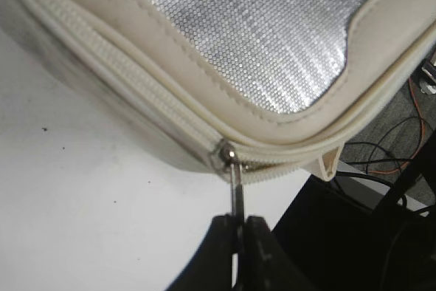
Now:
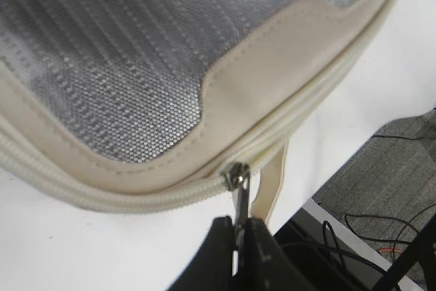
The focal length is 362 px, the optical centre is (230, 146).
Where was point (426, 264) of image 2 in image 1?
[431, 172]
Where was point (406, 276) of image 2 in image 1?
[408, 187]
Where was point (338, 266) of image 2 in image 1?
[337, 190]
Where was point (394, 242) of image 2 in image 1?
[366, 164]
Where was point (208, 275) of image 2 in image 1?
on the gripper
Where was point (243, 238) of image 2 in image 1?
on the gripper
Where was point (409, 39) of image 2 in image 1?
out of view
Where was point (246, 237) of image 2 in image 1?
on the gripper
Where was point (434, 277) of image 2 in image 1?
out of view
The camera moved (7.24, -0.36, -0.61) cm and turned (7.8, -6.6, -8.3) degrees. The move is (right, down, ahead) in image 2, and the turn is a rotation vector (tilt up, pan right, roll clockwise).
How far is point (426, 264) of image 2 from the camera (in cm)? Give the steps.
Match in image 1: (431, 172)
Lens distortion: small
Corrected for the turn = (431, 172) rotated by (-7.8, 6.6, 8.3) degrees = (485, 261)
Shift in x = 485 - 426 = 59 px
Pixels from centre = 485 - 230 = 255 px
Depth = (focal length * move right - pixels from centre * move ahead) / shift = (362 * 7.24 - 255 * (-0.61)) / 59 = (2620.88 - (-155.55)) / 59 = 2776.43 / 59 = 47.1 cm
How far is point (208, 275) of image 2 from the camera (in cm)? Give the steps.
Match in image 1: it moves with the camera, so can't triangulate
Depth by eye: about 8.2 cm
